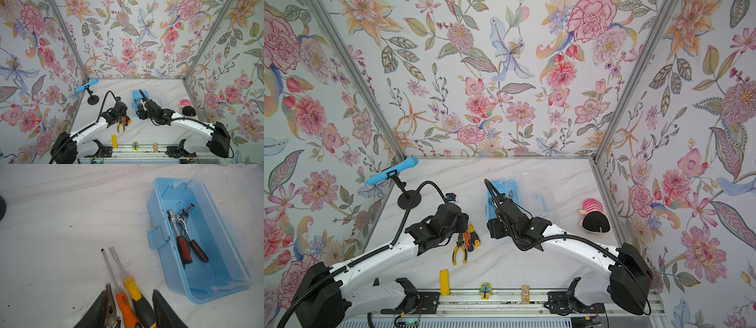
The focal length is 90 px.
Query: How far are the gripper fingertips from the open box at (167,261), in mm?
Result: about 140 millimetres
